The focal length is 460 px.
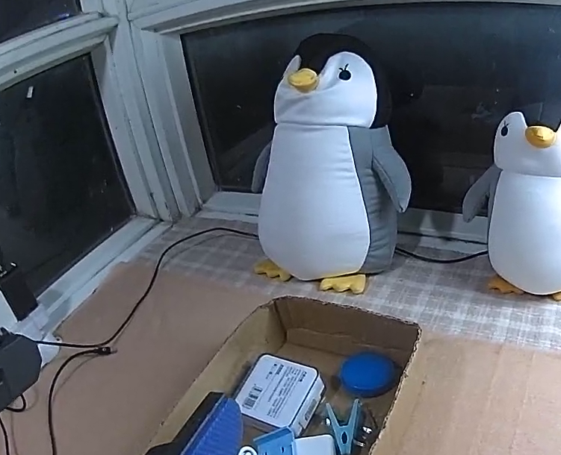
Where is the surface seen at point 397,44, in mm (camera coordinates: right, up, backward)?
(132, 230, -530)

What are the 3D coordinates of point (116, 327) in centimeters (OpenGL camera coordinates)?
(-23.0, -12.8, -59.5)

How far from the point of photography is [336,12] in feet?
1.806

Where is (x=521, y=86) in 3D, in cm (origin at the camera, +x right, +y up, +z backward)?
(26.8, 17.2, -46.6)

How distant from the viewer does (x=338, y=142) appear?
0.503 meters

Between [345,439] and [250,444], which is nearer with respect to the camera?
[345,439]

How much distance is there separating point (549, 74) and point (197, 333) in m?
0.513

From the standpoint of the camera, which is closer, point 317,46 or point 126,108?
point 317,46

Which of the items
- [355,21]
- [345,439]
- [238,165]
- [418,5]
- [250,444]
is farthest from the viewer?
[238,165]

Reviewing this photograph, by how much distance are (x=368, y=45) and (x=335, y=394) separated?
0.418 meters

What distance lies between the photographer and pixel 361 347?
1.423 ft

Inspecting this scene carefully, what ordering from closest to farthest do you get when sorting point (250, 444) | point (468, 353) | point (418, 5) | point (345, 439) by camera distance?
point (345, 439)
point (250, 444)
point (468, 353)
point (418, 5)

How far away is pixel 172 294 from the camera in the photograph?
63.3 cm

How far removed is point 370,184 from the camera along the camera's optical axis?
52.2 centimetres

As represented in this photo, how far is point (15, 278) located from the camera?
0.560 m

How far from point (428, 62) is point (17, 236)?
631 millimetres

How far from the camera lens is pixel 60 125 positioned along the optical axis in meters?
0.673

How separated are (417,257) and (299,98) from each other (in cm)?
25.3

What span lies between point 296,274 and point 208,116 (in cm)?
34.8

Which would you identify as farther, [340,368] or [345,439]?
[340,368]

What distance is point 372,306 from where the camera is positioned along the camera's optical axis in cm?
51.6

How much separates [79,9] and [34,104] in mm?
170

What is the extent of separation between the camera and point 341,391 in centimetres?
40.9
